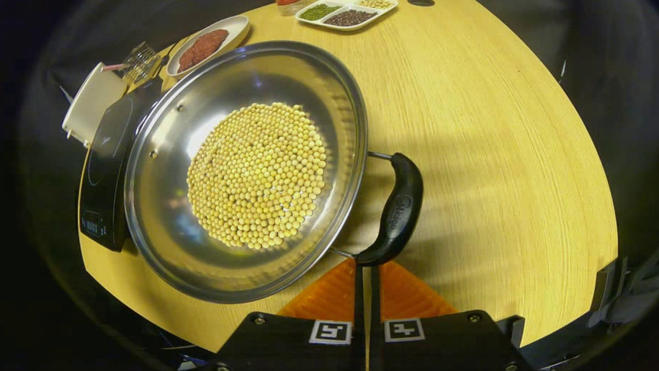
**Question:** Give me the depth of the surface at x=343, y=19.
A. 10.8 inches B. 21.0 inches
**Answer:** A.

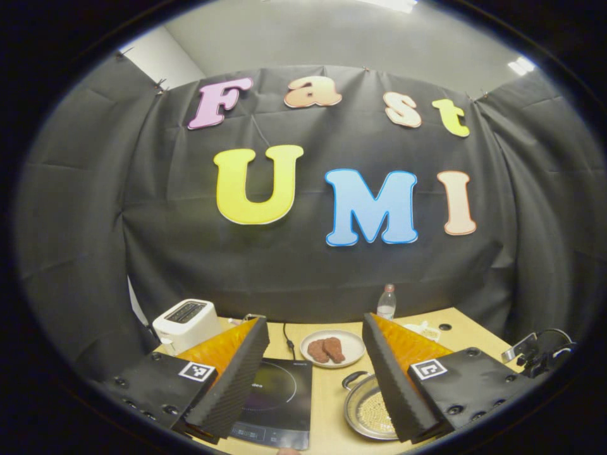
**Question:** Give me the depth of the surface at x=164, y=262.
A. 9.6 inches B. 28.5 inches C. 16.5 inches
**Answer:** B.

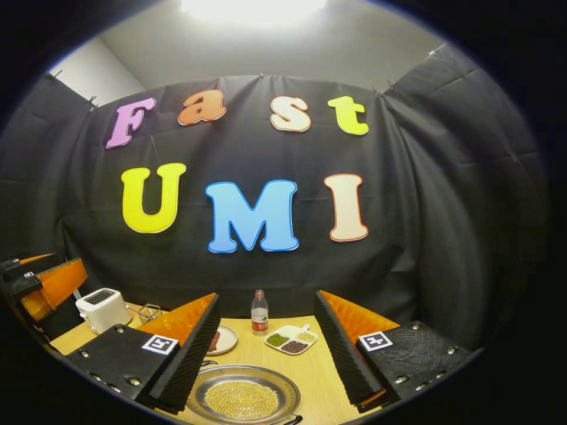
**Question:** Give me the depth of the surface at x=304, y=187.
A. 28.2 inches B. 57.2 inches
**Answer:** A.

